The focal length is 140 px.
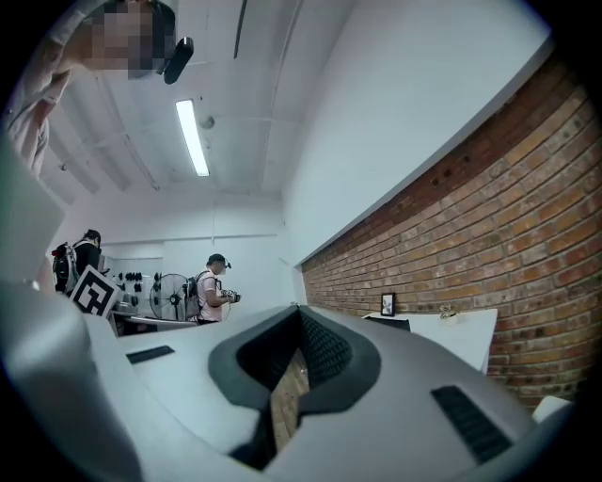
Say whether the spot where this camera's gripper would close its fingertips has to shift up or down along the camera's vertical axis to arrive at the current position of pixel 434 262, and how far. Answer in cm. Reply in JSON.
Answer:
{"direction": "down", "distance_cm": 6.5}

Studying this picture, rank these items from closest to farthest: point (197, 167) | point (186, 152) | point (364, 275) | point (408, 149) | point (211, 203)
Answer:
1. point (408, 149)
2. point (364, 275)
3. point (197, 167)
4. point (186, 152)
5. point (211, 203)

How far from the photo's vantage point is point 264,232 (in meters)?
2.771

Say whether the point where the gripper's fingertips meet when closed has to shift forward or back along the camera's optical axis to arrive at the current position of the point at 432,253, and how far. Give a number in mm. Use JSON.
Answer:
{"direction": "forward", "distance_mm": 460}

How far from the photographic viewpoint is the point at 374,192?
0.750 metres

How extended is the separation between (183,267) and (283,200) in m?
2.362

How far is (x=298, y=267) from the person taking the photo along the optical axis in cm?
258.6

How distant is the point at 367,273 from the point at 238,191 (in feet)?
9.709

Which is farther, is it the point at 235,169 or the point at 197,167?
the point at 235,169

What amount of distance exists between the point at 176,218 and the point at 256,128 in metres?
2.312

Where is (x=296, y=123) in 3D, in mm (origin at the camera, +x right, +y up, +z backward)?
(-72, 1596, -1661)

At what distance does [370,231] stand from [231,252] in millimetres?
2353

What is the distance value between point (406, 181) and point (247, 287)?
2.555 metres

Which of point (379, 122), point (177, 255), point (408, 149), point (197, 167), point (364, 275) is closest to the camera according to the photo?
point (408, 149)

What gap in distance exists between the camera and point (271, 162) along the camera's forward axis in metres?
2.294

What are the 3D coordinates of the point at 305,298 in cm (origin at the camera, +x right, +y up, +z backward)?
(5.8, -107.0, -240.9)

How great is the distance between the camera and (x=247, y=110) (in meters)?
1.363

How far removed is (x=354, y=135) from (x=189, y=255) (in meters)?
2.997

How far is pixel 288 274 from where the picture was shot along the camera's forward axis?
8.506ft

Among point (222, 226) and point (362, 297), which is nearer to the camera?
point (362, 297)

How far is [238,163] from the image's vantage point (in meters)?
2.249

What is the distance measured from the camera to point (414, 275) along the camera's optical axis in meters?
0.661

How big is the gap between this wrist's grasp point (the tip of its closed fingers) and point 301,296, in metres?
2.504

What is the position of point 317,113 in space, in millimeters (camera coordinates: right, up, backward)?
(171, 1384, -1268)

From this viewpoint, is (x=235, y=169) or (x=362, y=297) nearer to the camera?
(x=362, y=297)

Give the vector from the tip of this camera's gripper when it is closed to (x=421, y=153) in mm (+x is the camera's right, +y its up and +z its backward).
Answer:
(527, 421, -346)

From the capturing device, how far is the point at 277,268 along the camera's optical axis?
8.482 feet
